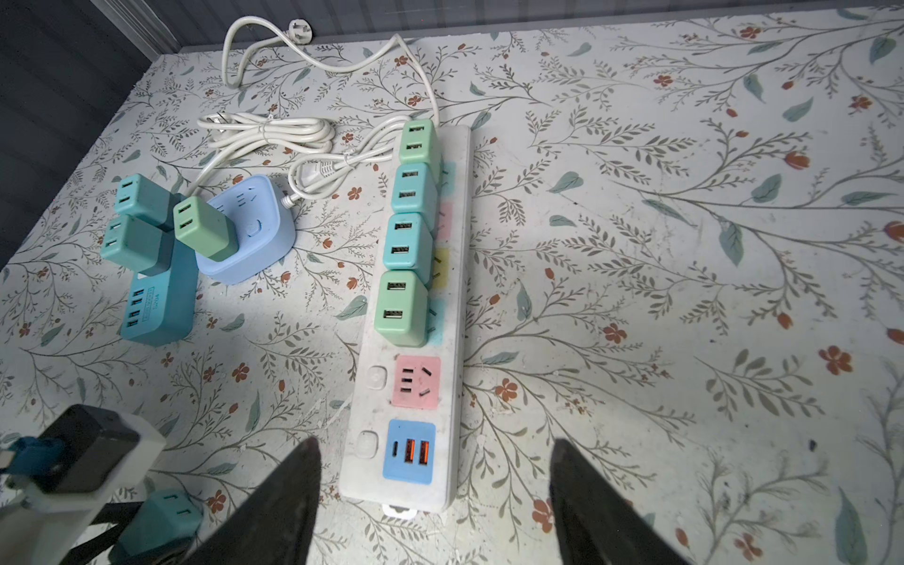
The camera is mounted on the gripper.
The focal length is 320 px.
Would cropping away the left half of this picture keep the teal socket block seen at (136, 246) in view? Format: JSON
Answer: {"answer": "no"}
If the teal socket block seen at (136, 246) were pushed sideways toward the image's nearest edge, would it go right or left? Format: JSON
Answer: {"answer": "left"}
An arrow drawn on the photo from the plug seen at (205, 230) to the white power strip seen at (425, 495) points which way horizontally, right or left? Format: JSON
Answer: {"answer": "right"}
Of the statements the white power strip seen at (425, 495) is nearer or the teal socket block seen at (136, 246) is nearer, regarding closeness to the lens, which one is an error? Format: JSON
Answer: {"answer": "the teal socket block is nearer"}
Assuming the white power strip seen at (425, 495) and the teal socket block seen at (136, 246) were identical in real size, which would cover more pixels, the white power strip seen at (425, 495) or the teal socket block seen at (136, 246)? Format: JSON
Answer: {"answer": "the white power strip"}
